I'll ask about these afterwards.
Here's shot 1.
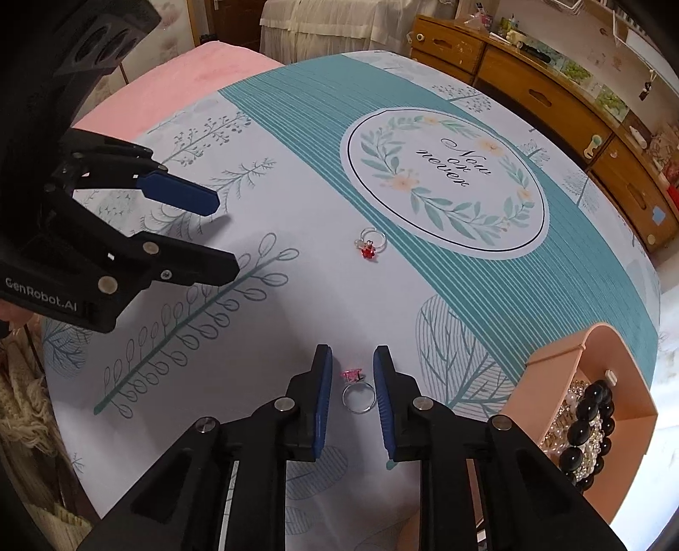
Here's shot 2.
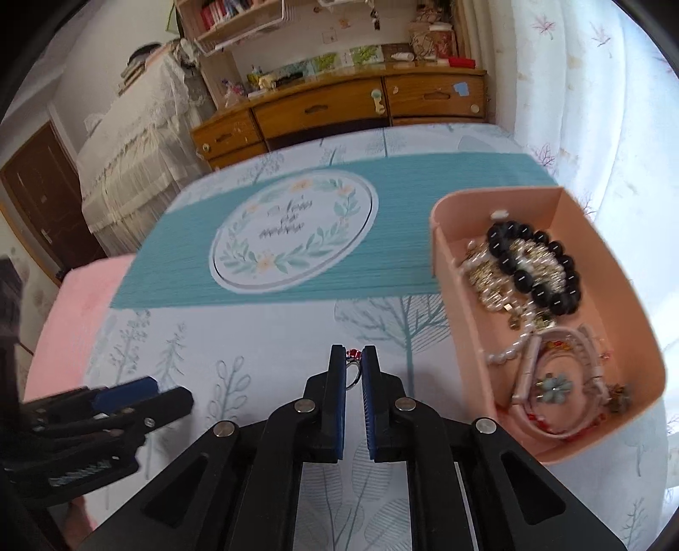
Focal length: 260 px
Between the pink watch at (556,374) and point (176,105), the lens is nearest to the pink watch at (556,374).
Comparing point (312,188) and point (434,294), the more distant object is point (312,188).
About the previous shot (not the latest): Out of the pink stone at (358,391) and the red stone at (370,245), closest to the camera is the pink stone.
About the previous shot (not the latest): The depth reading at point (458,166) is 20 centimetres.
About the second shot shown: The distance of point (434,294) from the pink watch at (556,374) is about 11 centimetres.
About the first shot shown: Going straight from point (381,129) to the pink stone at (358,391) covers 23 centimetres.
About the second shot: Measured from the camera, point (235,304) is 22 centimetres away.
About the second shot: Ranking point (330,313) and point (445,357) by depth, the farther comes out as point (330,313).
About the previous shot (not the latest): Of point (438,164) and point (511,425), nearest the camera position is point (511,425).
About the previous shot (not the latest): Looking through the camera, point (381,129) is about 21 centimetres away.
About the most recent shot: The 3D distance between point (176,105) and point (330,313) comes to 137 centimetres.
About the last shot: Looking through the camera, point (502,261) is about 14 centimetres away.
